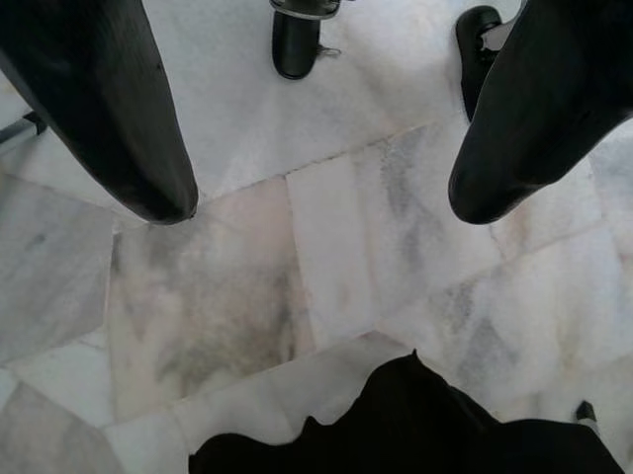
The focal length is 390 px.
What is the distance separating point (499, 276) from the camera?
0.682 m

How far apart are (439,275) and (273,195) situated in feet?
1.014

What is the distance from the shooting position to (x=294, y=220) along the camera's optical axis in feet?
2.094

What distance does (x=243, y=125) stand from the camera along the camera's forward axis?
60.4cm

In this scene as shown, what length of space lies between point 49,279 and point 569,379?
916 mm

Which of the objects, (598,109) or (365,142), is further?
(365,142)

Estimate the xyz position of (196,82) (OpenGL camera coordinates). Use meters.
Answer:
(-0.179, 0.241, -0.585)

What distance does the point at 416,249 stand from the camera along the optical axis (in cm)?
66.2

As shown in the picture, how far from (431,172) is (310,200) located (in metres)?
0.204

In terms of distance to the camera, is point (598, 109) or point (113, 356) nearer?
point (598, 109)

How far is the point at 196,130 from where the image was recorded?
59.9 centimetres

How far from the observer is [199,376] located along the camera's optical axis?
671mm

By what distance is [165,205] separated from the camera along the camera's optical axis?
92 mm

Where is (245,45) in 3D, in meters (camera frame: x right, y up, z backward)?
(-0.106, 0.294, -0.582)

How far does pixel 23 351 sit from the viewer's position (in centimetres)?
63.7

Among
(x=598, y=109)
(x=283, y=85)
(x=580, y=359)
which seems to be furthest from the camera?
(x=580, y=359)

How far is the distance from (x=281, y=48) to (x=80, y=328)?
0.538m

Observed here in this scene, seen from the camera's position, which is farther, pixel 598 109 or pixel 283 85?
pixel 283 85

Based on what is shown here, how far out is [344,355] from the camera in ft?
2.233

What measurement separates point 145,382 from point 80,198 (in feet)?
1.044

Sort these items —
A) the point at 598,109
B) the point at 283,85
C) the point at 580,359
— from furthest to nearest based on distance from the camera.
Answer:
the point at 580,359 → the point at 283,85 → the point at 598,109

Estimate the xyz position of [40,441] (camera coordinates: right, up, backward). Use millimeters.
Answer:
(-469, -335, -666)

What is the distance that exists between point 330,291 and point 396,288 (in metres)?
0.111
